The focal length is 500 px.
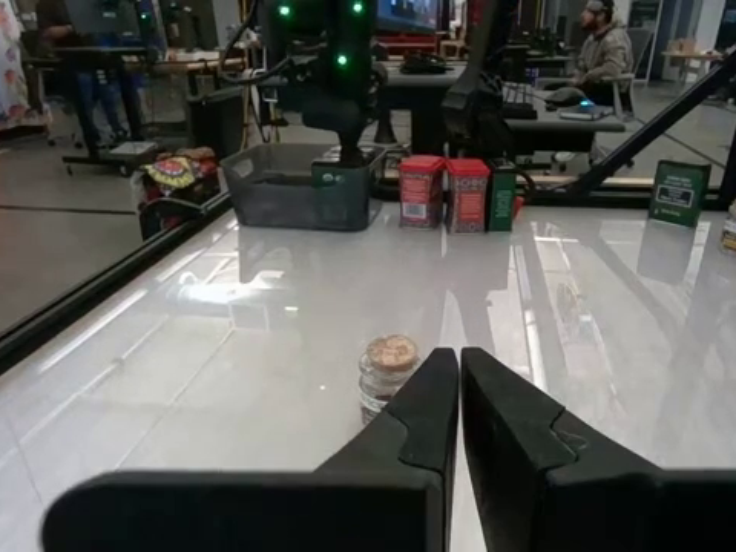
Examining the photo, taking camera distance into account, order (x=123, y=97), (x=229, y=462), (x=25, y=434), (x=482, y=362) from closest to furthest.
(x=482, y=362) → (x=229, y=462) → (x=25, y=434) → (x=123, y=97)

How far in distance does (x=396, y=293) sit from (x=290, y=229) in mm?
223

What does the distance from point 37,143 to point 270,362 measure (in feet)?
18.948

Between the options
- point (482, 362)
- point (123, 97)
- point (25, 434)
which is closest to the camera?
point (482, 362)

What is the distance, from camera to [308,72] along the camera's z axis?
59.0 centimetres

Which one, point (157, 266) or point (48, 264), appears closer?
point (157, 266)

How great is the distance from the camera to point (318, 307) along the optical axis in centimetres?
46.7

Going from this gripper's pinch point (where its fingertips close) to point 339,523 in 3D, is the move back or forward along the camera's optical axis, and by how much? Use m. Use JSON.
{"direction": "back", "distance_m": 0.072}

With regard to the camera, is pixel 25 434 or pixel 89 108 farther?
pixel 89 108

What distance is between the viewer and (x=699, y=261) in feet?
1.713

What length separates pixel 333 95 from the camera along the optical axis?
590 millimetres

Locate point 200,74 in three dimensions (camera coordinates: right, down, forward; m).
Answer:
(-1.235, -1.495, 3.804)

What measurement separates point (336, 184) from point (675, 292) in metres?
0.393

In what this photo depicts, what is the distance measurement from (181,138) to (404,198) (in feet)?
12.379

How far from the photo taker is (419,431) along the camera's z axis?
6.7 centimetres

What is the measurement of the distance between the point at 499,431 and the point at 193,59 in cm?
413.9

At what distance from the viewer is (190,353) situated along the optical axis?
1.342 ft

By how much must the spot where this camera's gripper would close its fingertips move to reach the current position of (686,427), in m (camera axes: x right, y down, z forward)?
(0.186, 0.078, 0.194)

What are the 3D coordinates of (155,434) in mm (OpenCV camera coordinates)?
(-135, 102, 328)

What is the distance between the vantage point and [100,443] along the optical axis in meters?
0.323

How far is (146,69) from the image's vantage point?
3738 millimetres

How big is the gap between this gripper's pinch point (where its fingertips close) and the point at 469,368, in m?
0.018

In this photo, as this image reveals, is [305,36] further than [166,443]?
Yes

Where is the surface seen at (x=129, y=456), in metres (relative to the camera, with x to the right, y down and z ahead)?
(-0.143, 0.109, 0.311)

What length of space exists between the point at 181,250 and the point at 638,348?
1.624 feet

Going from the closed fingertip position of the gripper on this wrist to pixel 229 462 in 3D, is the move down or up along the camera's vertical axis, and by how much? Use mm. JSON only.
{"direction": "down", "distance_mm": 91}

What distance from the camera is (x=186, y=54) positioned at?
3.840 meters
